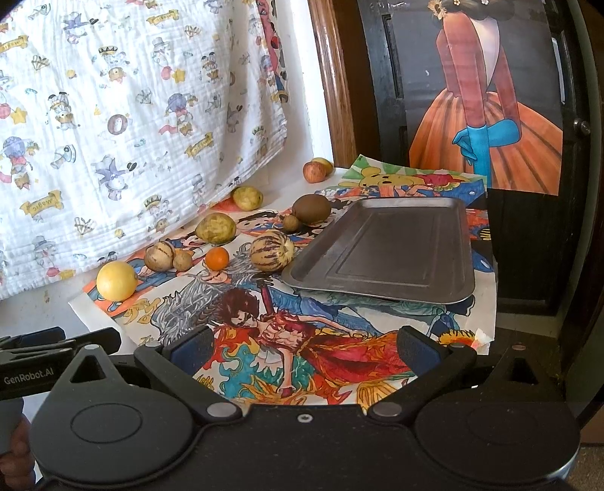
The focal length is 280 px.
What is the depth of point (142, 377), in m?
0.073
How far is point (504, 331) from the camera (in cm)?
90.7
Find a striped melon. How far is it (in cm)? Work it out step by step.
Position in the image: (271, 254)
Edge pixels: (252, 264), (290, 239)
Size in pixels = sqrt((290 - 252)^2 + (264 - 239)^2) = 45 px
True size: about 5.3 cm
Depth = focal length * true size / size in pixels = 280 * 5.3 / 45 = 33.0 cm
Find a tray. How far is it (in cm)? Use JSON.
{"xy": [389, 247], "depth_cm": 35.7}
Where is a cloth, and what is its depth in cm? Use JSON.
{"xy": [137, 111], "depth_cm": 35.5}
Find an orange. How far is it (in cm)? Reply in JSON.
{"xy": [217, 258], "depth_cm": 36.0}
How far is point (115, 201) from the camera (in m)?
0.369
